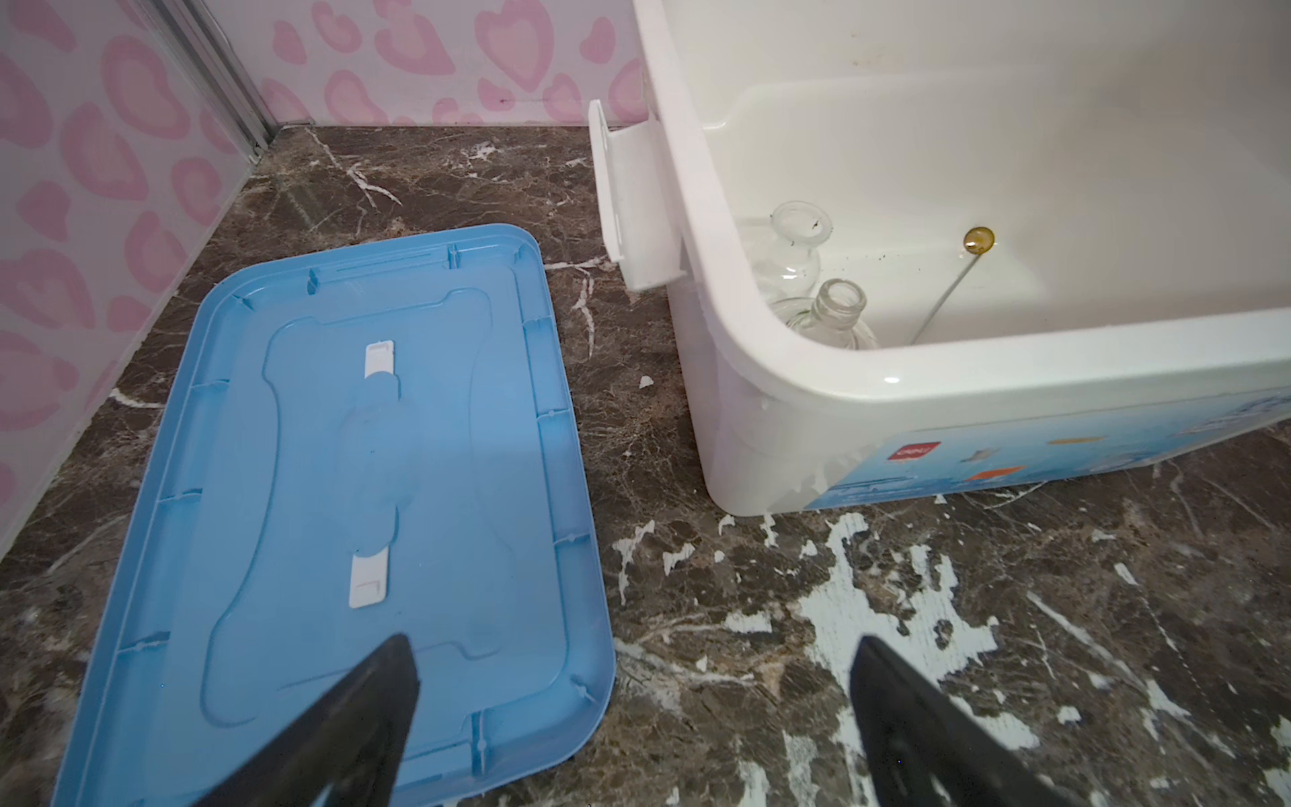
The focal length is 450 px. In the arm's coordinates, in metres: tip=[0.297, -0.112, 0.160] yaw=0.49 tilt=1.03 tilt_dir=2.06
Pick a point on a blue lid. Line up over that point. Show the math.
Blue lid: pixel (365, 489)
Spot straight below the gripper: (622, 689)
Offset right in the image ≈ -0.152 m
Offset up in the image ≈ 0.097 m
Image right, in the arm's axes = (cos(yaw), sin(yaw)) = (cos(0.49), sin(0.49)) = (0.882, 0.471)
Image up, in the arm's axes = (-sin(yaw), cos(yaw)) = (-0.471, 0.882)
Move = offset right × image right + offset up × image up = -0.152 × (0.882, 0.471) + 0.097 × (-0.471, 0.882) = (-0.180, 0.014) m
Target = tip + move = (0.297, -0.112) + (-0.180, 0.014) = (0.117, -0.098) m
Distance to move = √((-0.180)² + 0.014²) = 0.181 m
Lined up to begin with (within 0.02 m)? 0.181 ≥ 0.02, so no
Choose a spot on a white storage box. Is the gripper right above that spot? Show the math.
White storage box: pixel (1091, 127)
Spot straight below the gripper: (622, 689)
Offset right in the image ≈ 0.322 m
Offset up in the image ≈ 0.304 m
Image right, in the arm's axes = (cos(yaw), sin(yaw)) = (cos(0.49), sin(0.49)) = (0.882, 0.471)
Image up, in the arm's axes = (-sin(yaw), cos(yaw)) = (-0.471, 0.882)
Move = offset right × image right + offset up × image up = 0.322 × (0.882, 0.471) + 0.304 × (-0.471, 0.882) = (0.141, 0.420) m
Target = tip + move = (0.297, -0.112) + (0.141, 0.420) = (0.438, 0.308) m
Distance to move = √(0.141² + 0.420²) = 0.443 m
Lined up (within 0.02 m)? 0.443 ≥ 0.02, so no
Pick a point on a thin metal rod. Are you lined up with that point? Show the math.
Thin metal rod: pixel (961, 273)
Spot straight below the gripper: (622, 689)
Offset right in the image ≈ 0.262 m
Offset up in the image ≈ 0.255 m
Image right, in the arm's axes = (cos(yaw), sin(yaw)) = (cos(0.49), sin(0.49)) = (0.882, 0.471)
Image up, in the arm's axes = (-sin(yaw), cos(yaw)) = (-0.471, 0.882)
Move = offset right × image right + offset up × image up = 0.262 × (0.882, 0.471) + 0.255 × (-0.471, 0.882) = (0.111, 0.348) m
Target = tip + move = (0.297, -0.112) + (0.111, 0.348) = (0.408, 0.236) m
Distance to move = √(0.111² + 0.348²) = 0.365 m
Lined up (within 0.02 m)? 0.365 ≥ 0.02, so no
